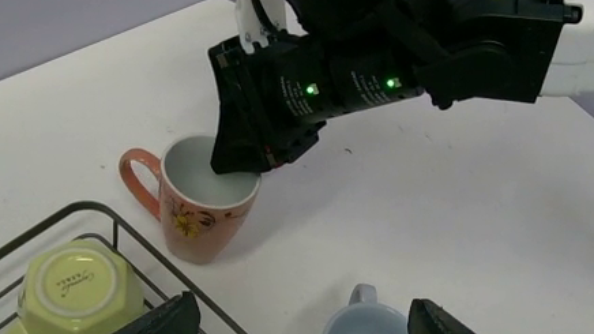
Operator: If a curtain were drawn across the photo starting from the left edge, would the cup be hidden before the centre is?
Robot: Yes.
Operator: Would lifting the cup straight up in the picture leave it on the right side of the image?
Robot: No.
